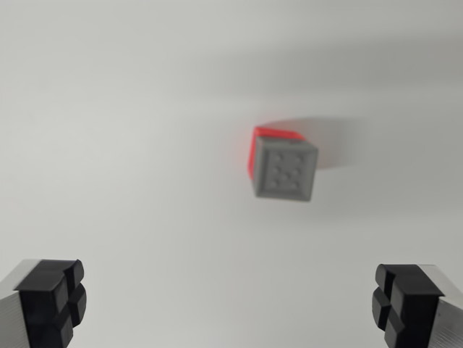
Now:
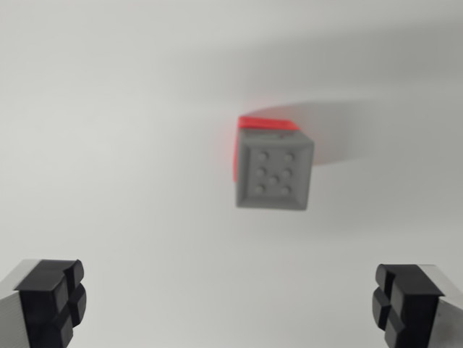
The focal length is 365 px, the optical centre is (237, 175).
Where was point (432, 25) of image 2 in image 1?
[415, 60]
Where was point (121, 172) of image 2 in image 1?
[155, 168]
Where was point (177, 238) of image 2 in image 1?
[198, 226]
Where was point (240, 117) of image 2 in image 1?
[256, 127]
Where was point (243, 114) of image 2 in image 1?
[258, 124]
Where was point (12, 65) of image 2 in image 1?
[71, 76]
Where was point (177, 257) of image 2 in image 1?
[196, 242]
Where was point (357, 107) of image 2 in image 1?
[352, 123]
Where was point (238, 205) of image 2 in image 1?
[256, 195]
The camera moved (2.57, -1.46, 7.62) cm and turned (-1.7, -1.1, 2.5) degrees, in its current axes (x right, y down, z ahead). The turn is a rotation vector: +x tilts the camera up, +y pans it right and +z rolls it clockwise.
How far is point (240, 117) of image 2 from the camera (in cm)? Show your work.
Match in image 1: (256, 127)
Lens distortion: small
Without the rotation = (256, 127) rotated by (1.7, 1.1, -2.5) degrees = (261, 115)
Disparity in x = 261 - 240 = 21 px
Pixels from centre = 261 - 237 = 24 px
Depth = (focal length * move right - pixels from centre * move ahead) / disparity = (365 * 2.57 - 24 * 7.62) / 21 = (938.05 - 182.88) / 21 = 755.17 / 21 = 36.0 cm
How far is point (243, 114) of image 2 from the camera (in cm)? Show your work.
Match in image 1: (258, 124)
Lens distortion: small
Without the rotation = (258, 124) rotated by (1.7, 1.1, -2.5) degrees = (263, 112)
Disparity in x = 263 - 243 = 20 px
Pixels from centre = 263 - 237 = 26 px
Depth = (focal length * move right - pixels from centre * move ahead) / disparity = (365 * 2.57 - 26 * 7.62) / 20 = (938.05 - 198.12) / 20 = 739.93 / 20 = 37.0 cm
